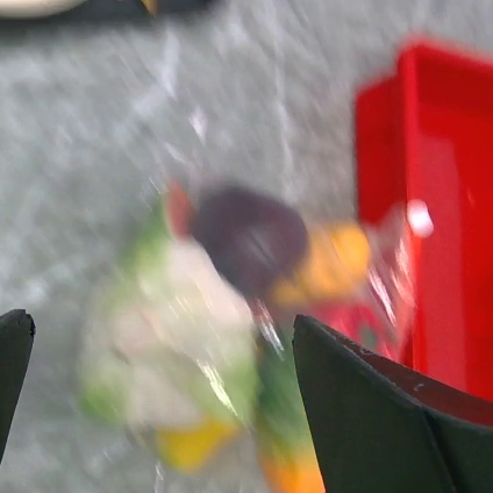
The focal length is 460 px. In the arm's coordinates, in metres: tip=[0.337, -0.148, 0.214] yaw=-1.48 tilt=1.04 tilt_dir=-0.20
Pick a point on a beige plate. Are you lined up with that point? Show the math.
Beige plate: at (4, 5)
Going straight down, the gripper lands at: (52, 314)
Error right in the image ~ -0.044 m
Error up in the image ~ 0.211 m
Image right, in the arm's axes = (cos(yaw), sin(yaw)) = (cos(-1.48), sin(-1.48)) = (0.091, -0.996)
Image up, in the arm's axes = (-sin(yaw), cos(yaw)) = (0.996, 0.091)
Move = error right * image right + error up * image up = -0.044 * (0.091, -0.996) + 0.211 * (0.996, 0.091) = (0.206, 0.063) m
Target = tip + move = (0.337, -0.148) + (0.206, 0.063) = (0.543, -0.085) m
Length of the move = sqrt(0.206**2 + 0.063**2) = 0.215 m
Lined up (within 0.02 m)? 0.215 >= 0.02, so no
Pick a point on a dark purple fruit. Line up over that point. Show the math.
Dark purple fruit: at (252, 236)
Going straight down, the gripper lands at: (52, 314)
Error right in the image ~ 0.109 m
Error up in the image ~ 0.052 m
Image right, in the arm's axes = (cos(yaw), sin(yaw)) = (cos(-1.48), sin(-1.48)) = (0.091, -0.996)
Image up, in the arm's axes = (-sin(yaw), cos(yaw)) = (0.996, 0.091)
Move = error right * image right + error up * image up = 0.109 * (0.091, -0.996) + 0.052 * (0.996, 0.091) = (0.062, -0.104) m
Target = tip + move = (0.337, -0.148) + (0.062, -0.104) = (0.399, -0.252) m
Length of the move = sqrt(0.062**2 + (-0.104)**2) = 0.121 m
Already lined up (within 0.02 m)? 0.121 >= 0.02, so no
